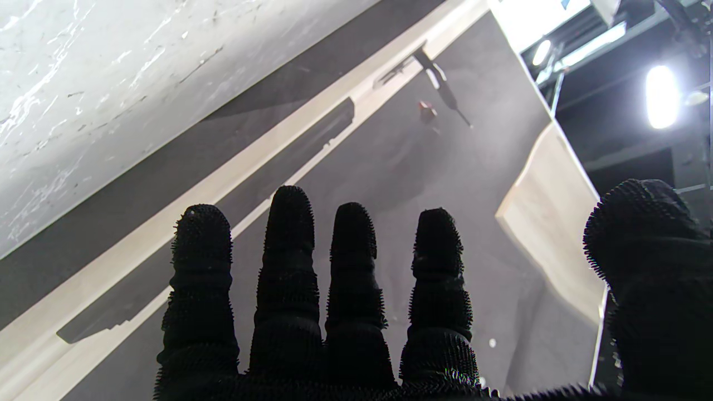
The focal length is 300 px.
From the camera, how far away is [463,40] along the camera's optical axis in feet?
2.908

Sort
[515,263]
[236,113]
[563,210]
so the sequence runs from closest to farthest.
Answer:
[236,113], [515,263], [563,210]

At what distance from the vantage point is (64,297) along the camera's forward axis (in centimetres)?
36.0

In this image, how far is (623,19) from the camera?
2979mm

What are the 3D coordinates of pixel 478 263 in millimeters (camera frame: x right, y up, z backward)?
(314, -148, -756)

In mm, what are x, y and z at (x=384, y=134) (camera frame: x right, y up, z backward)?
(74, 157, -690)

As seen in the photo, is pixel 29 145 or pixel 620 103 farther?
pixel 620 103

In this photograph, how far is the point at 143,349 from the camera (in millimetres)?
390

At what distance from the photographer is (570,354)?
871 millimetres

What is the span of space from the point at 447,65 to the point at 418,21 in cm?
13.9

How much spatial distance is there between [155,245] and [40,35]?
0.988 ft

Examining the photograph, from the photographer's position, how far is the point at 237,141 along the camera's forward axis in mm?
521

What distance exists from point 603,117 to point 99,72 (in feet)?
12.628

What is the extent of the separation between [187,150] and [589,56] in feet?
12.884

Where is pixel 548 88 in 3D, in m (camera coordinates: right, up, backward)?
(1.828, 1.069, -2.811)

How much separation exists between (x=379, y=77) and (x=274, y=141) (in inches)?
12.35

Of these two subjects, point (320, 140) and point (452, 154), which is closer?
point (320, 140)

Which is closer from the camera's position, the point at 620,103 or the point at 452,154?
the point at 452,154

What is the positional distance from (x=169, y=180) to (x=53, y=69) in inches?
10.09

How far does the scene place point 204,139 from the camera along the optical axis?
0.490m

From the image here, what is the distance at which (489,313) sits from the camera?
74.2 cm

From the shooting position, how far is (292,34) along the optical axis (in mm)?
491

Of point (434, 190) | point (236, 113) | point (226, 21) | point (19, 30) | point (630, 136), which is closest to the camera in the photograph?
point (19, 30)
